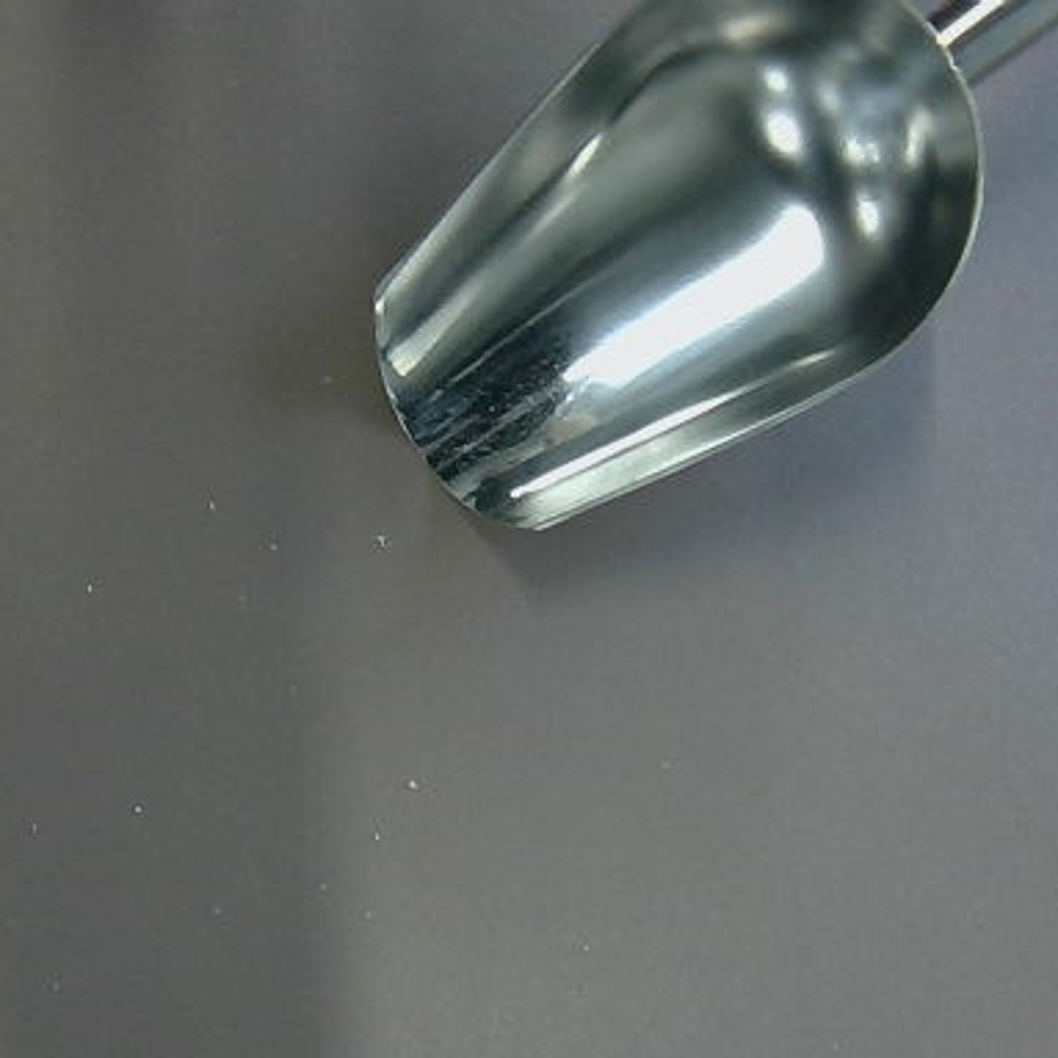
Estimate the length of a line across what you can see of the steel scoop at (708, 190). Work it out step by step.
Actual size ~ 9.6 cm
Edge pixels: (581, 63), (878, 360)
Size in the image = sqrt((878 - 581)**2 + (360 - 63)**2) = 420 px
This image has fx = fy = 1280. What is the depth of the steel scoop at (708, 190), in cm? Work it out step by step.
Depth = focal length * actual size / size in the image = 1280 * 9.6 / 420 = 29.3 cm
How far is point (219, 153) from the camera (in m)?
0.325
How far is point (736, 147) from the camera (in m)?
0.300
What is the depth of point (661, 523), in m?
0.329
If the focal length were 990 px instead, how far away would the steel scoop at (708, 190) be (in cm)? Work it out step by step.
Depth = focal length * actual size / size in the image = 990 * 9.6 / 420 = 22.6 cm
